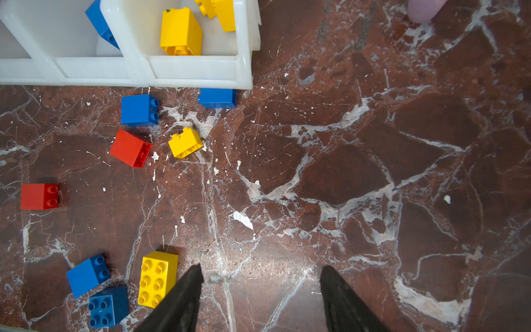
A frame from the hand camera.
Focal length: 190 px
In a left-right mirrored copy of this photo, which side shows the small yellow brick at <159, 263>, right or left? right
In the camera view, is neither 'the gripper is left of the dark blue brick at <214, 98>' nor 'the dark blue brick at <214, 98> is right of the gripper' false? no
